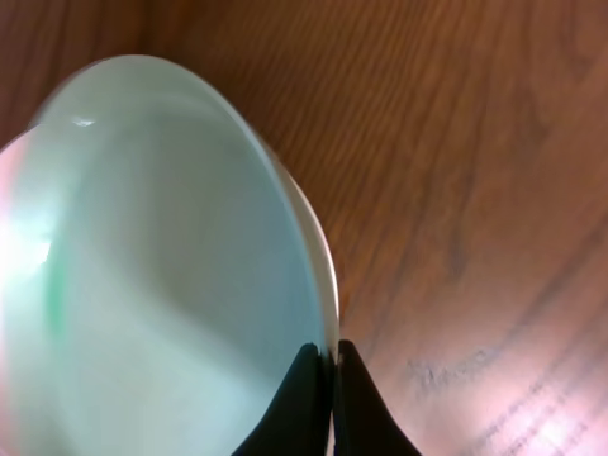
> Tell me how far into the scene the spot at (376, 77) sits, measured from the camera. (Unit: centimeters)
Its depth is about 18.7 cm.
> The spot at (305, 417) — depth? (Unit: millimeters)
It's 63 mm away.
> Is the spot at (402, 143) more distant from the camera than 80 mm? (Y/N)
Y
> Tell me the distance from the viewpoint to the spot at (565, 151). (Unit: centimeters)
Approximately 17.5 cm.
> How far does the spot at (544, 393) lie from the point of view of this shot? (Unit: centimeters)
17.5 cm or so.
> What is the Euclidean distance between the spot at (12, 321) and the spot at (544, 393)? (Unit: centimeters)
Straight line: 23.2 cm.
